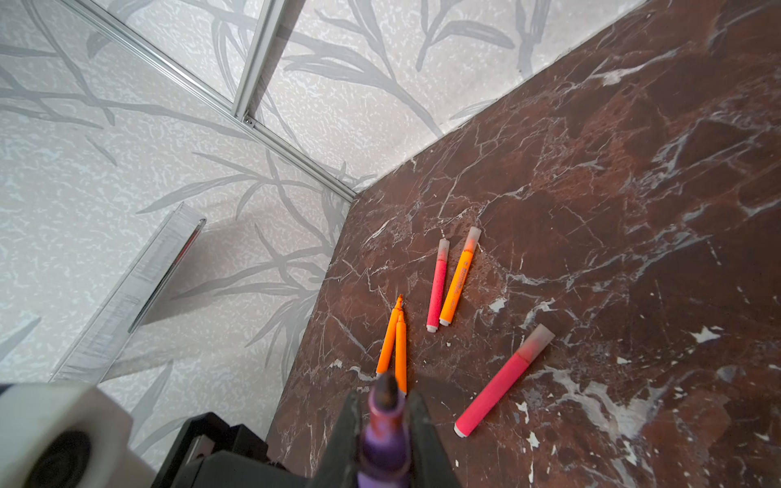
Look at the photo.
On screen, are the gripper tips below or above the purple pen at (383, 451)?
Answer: above
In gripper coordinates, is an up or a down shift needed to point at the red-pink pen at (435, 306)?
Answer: down
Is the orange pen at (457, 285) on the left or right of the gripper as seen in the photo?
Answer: right
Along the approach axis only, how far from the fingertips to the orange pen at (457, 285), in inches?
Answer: 9.5 in
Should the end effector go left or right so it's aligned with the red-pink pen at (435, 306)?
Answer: right
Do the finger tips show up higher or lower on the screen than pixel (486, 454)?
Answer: higher
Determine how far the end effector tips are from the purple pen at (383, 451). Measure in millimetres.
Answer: 29 mm
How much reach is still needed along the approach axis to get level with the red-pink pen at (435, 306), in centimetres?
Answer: 24.0 cm
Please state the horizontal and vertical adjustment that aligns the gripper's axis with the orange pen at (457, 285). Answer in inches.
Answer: 4.1 in right and 4.8 in down
